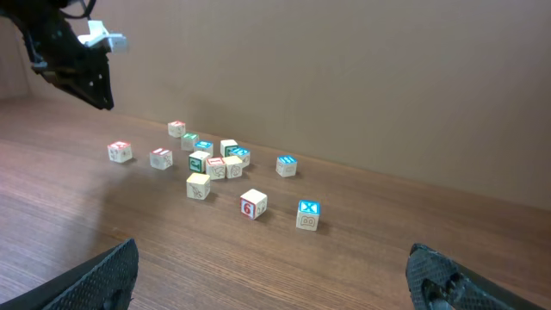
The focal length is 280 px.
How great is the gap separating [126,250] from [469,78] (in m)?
0.592

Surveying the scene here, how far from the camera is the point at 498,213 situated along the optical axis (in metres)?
0.497

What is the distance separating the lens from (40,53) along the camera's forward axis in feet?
1.264

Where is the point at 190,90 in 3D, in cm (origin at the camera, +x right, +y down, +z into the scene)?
(-20.3, -15.7, 69.0)

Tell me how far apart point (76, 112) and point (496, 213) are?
1.009 m

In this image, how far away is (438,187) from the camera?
1.861 ft

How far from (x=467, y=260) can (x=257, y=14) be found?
561 millimetres

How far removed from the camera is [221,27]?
608 mm

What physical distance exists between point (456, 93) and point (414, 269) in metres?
0.532

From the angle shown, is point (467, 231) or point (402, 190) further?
point (402, 190)

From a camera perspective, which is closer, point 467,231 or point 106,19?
point 467,231

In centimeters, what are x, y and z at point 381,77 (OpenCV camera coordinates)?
(21.2, -15.0, 54.0)

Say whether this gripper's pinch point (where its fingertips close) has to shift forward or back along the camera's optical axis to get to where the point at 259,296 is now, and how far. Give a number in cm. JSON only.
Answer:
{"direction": "forward", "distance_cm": 20.2}

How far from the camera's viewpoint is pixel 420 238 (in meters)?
0.412

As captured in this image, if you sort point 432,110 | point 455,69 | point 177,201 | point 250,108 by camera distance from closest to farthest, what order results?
point 177,201 → point 455,69 → point 432,110 → point 250,108

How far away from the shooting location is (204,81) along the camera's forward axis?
668 millimetres

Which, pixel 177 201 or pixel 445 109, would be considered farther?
pixel 445 109

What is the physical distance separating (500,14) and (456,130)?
7.87 inches

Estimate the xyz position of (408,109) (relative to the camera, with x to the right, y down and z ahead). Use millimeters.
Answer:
(266, -87, 545)

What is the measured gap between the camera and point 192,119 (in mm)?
718

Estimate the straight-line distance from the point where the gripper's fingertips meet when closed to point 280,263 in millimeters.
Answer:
267

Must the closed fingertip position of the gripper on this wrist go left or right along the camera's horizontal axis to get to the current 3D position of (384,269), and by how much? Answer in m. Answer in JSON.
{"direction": "right", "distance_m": 0.141}

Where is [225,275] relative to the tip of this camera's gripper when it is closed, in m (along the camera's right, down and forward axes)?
(-0.053, 0.104, 0.223)

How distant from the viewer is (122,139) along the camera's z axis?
0.631 metres

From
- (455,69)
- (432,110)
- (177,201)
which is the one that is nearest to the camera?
(177,201)

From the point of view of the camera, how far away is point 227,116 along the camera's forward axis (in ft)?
2.236

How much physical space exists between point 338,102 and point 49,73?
0.499 metres
